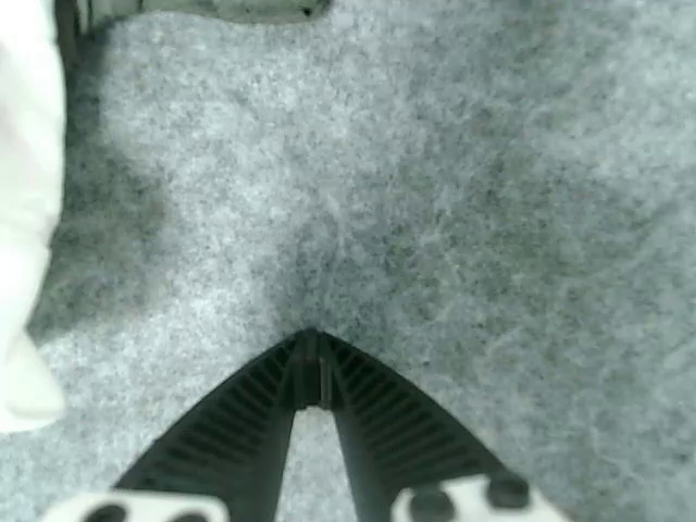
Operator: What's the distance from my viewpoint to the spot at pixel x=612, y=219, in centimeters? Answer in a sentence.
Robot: The spot at pixel x=612, y=219 sits 11.4 centimeters from the camera.
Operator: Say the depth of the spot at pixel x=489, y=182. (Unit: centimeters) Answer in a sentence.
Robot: Measured from the camera, the spot at pixel x=489, y=182 is 11.1 centimeters away.
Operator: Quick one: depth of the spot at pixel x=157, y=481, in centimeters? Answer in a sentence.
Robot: The estimated depth of the spot at pixel x=157, y=481 from the camera is 8.1 centimeters.
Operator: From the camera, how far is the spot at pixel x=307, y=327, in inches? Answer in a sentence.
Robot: The spot at pixel x=307, y=327 has a depth from the camera of 4.6 inches.
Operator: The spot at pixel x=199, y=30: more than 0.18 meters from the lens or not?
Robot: no
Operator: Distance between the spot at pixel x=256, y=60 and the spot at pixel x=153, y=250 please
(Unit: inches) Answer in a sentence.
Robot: distance from the spot at pixel x=256, y=60 to the spot at pixel x=153, y=250 is roughly 1.9 inches
